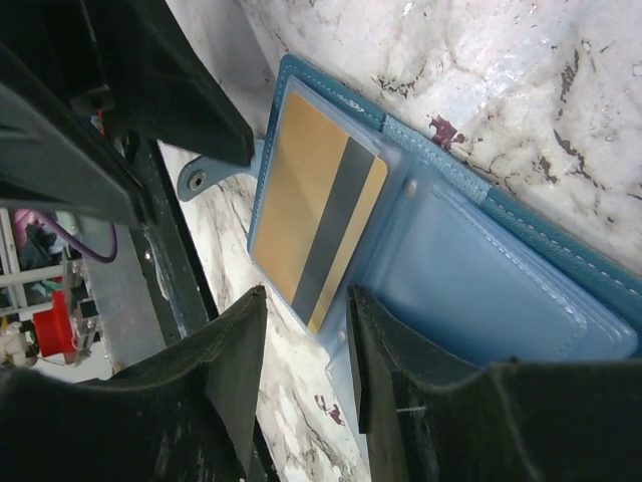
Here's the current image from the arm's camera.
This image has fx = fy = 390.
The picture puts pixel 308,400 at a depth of 203 mm.
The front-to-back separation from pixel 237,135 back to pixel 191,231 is 140 mm.
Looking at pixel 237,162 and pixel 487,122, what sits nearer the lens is pixel 487,122.
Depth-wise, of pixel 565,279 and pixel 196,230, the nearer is pixel 565,279.
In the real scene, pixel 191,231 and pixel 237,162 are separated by 148 mm, point to point.
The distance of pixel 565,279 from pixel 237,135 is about 116 mm.
